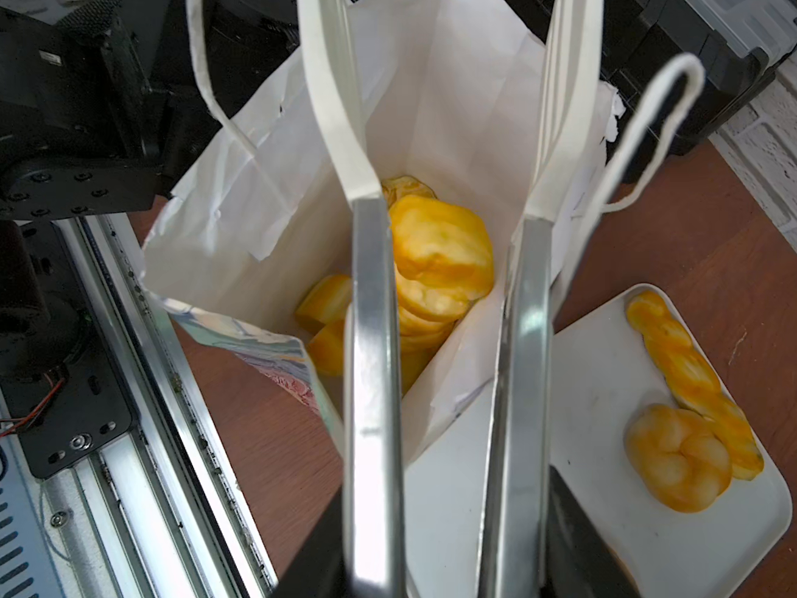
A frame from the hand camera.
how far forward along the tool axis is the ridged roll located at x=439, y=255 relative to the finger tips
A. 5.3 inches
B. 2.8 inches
A
